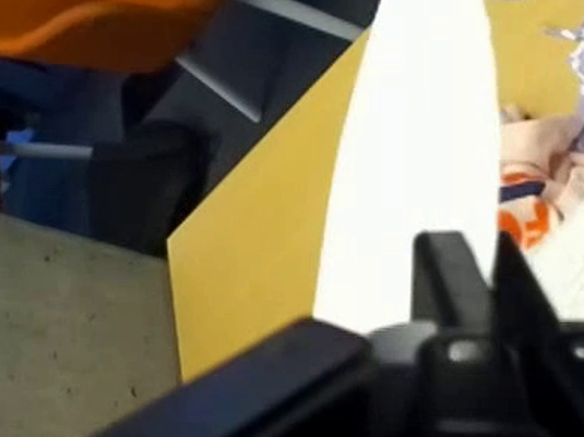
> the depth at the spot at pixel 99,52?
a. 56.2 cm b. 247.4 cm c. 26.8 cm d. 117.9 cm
b
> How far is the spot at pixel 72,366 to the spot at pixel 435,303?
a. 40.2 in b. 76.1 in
a
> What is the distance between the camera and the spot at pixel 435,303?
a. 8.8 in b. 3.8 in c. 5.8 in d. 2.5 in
c
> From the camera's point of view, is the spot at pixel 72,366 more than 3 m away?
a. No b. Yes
a
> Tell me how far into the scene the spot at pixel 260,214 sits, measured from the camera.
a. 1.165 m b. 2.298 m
a
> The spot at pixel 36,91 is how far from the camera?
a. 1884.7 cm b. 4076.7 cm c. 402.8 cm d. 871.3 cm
c
